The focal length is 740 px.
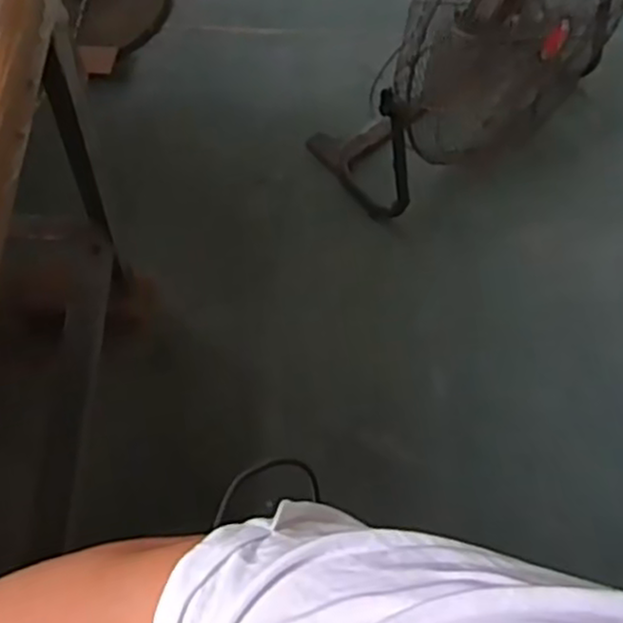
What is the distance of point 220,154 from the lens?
1646mm

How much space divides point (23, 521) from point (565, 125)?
4.411ft

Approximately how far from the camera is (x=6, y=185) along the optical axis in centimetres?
60.5

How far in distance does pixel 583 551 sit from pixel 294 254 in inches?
29.85

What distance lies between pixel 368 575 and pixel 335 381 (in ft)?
3.96

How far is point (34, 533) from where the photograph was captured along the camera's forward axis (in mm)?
952

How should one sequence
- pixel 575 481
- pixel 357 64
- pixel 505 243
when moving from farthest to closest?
pixel 357 64, pixel 505 243, pixel 575 481

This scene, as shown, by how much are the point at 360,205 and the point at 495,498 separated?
2.042 ft

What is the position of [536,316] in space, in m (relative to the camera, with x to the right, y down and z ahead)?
(0.440, 0.008, 1.512)

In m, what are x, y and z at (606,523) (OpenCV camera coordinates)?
(0.513, 0.372, 1.369)

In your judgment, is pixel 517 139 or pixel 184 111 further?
pixel 184 111

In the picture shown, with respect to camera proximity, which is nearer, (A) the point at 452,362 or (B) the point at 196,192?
(A) the point at 452,362

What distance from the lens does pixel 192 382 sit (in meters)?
1.35

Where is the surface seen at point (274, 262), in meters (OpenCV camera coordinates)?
(-0.080, -0.102, 1.527)

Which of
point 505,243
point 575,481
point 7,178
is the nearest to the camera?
point 7,178

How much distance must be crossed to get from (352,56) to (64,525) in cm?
122.2

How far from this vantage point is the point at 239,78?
164.0cm

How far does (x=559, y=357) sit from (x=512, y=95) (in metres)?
0.52

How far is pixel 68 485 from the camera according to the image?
0.99 meters

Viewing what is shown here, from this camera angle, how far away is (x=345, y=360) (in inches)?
57.80

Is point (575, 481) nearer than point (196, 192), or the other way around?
point (575, 481)

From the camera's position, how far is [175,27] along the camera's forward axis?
5.580 ft

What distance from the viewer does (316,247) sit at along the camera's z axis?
1526 millimetres
